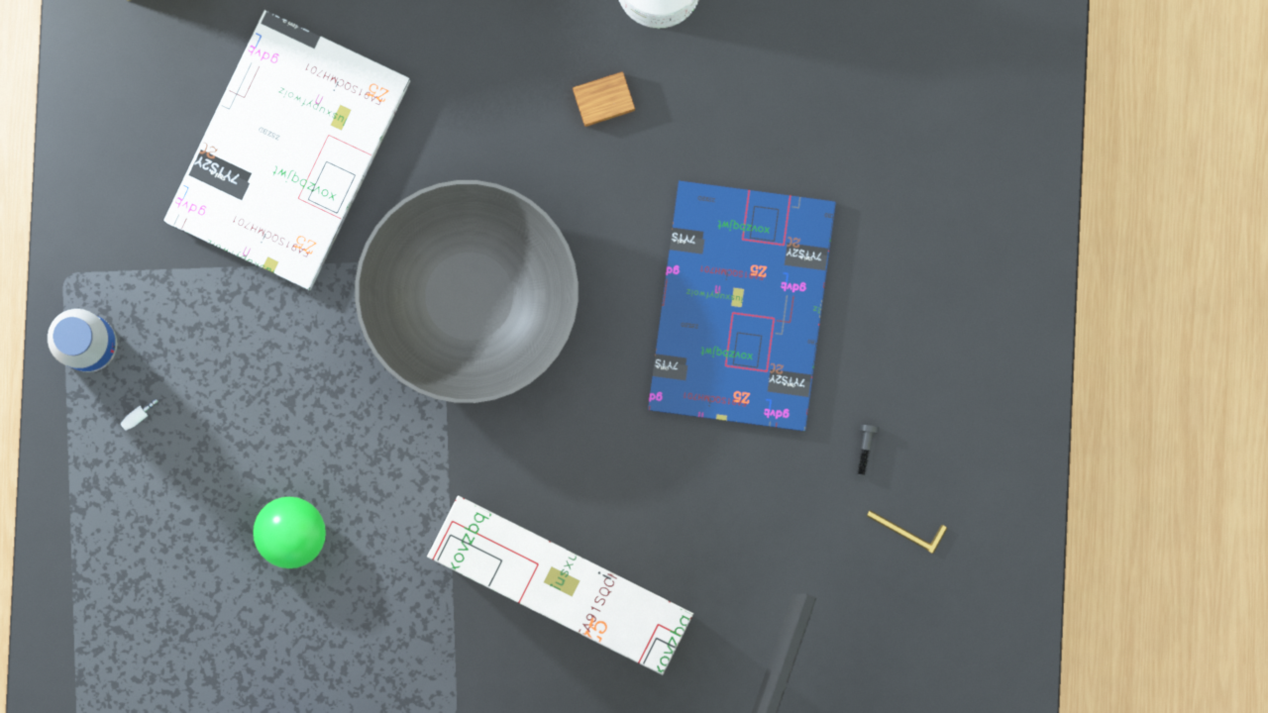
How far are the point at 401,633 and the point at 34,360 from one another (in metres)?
0.365

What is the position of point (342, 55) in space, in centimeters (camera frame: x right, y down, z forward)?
(-23.2, -23.9, 458.8)

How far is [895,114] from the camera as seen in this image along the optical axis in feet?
15.130

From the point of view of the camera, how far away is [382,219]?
4.531 meters

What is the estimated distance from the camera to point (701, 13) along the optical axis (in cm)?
461.5

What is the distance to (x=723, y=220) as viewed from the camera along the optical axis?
15.081 feet

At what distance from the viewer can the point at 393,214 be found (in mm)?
4539

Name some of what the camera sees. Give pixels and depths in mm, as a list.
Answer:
- ball (289, 532): 4541 mm
- book (287, 150): 4584 mm

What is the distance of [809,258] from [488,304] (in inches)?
10.16

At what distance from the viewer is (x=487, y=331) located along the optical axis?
460.0 centimetres

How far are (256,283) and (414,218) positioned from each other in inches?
5.58

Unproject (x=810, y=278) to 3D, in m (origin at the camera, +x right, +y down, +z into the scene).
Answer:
(0.141, -0.062, 4.595)

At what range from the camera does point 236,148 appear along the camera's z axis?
4584mm

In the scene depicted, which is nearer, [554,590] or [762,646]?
[554,590]

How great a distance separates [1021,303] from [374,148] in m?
0.530

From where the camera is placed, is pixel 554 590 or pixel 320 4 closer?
pixel 554 590

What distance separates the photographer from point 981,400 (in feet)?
15.098
